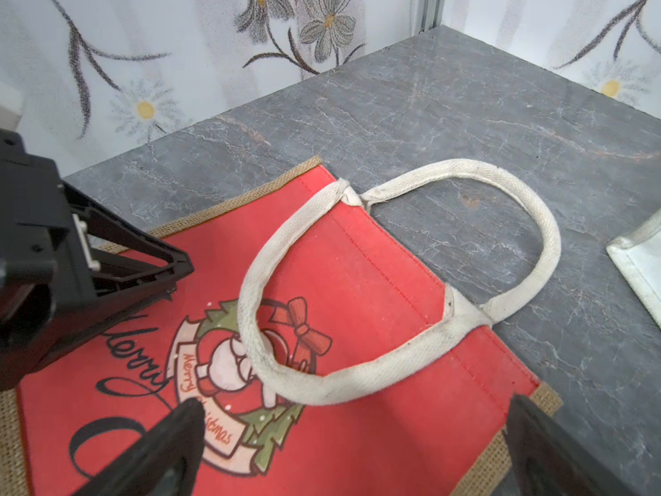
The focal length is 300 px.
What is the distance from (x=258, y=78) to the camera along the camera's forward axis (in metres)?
0.461

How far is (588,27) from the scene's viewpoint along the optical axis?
364 mm

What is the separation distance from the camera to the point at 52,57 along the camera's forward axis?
33.8 cm

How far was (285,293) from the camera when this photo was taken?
233 millimetres

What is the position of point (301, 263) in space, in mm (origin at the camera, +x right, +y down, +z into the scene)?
(-21, 11, 246)

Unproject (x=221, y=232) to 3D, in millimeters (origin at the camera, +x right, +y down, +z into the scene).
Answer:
(-94, -13, 271)

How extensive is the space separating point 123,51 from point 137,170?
0.141 meters

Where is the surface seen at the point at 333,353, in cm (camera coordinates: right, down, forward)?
(0.3, 6.6, 20.6)

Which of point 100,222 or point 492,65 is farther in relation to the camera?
point 492,65

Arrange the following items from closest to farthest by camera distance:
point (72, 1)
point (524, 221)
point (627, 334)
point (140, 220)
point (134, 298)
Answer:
point (134, 298) < point (627, 334) < point (524, 221) < point (140, 220) < point (72, 1)

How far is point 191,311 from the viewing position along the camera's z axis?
0.757ft

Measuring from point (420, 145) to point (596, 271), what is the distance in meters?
0.196

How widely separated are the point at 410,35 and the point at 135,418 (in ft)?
2.089

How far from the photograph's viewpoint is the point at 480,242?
253 millimetres

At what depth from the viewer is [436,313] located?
0.211 metres

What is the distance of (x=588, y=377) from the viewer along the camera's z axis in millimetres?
187

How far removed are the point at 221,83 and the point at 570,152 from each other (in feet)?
1.469

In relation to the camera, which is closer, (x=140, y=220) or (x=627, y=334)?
(x=627, y=334)

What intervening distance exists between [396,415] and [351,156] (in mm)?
239

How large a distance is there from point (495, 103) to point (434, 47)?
0.548 feet

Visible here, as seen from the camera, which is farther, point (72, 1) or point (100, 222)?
point (72, 1)

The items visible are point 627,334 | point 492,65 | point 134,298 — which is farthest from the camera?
point 492,65

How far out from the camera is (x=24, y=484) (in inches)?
7.02
